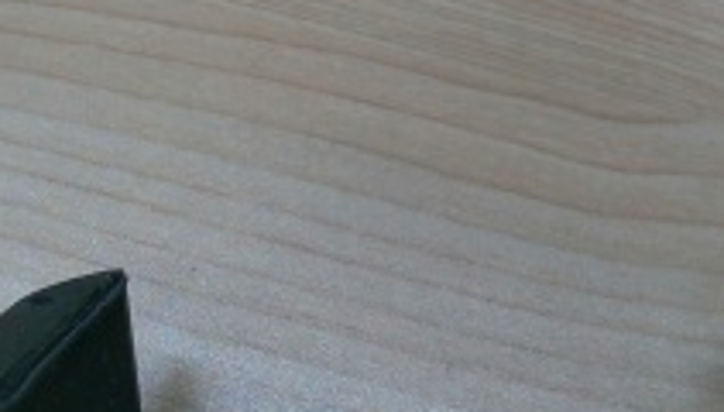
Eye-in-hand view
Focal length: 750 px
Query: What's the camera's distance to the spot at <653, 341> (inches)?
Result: Approx. 4.2 in
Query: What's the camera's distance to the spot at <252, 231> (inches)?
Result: Approx. 4.6 in
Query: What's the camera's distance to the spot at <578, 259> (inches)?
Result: Approx. 4.4 in
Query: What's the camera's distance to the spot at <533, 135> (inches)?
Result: Approx. 4.9 in
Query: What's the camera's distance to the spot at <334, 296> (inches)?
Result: Approx. 4.4 in
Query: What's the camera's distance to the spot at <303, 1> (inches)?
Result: Approx. 5.6 in
